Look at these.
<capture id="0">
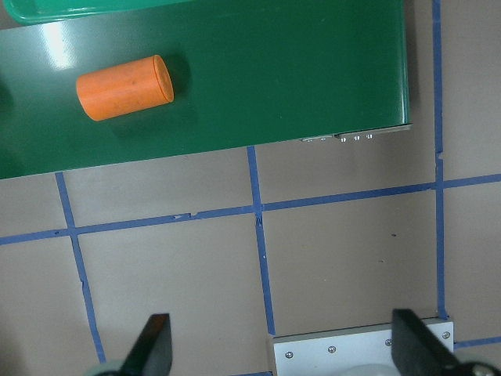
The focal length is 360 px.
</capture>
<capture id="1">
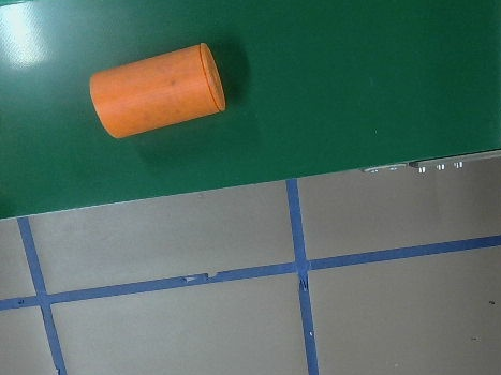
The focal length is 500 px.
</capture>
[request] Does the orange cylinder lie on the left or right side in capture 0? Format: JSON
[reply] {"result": "left"}
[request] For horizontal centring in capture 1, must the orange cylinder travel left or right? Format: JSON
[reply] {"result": "right"}
